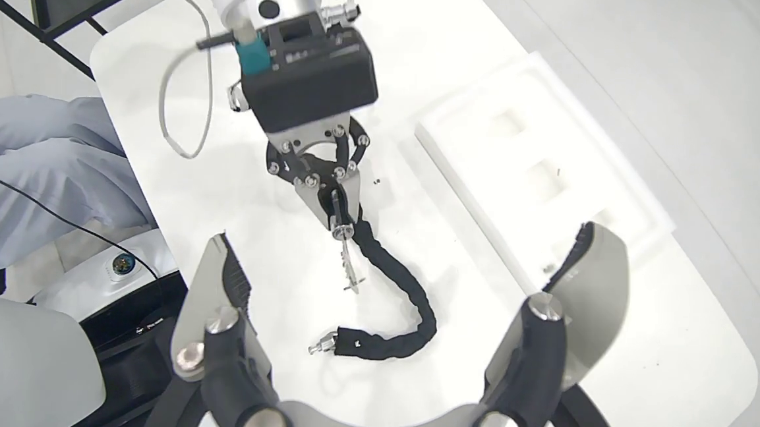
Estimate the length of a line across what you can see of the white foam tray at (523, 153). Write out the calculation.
True size ~ 21.7 cm
Edge pixels: (479, 226), (607, 137)
Apparent size = sqrt((607 - 479)**2 + (226 - 137)**2) = 156 px
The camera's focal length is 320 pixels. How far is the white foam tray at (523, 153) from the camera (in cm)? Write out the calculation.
Depth = focal length * true size / apparent size = 320 * 21.7 / 156 = 44.5 cm
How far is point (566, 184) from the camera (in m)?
0.416
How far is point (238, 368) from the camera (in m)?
0.074
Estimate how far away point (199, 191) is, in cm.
43.9
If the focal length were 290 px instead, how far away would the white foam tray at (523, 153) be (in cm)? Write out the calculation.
Depth = focal length * true size / apparent size = 290 * 21.7 / 156 = 40.3 cm
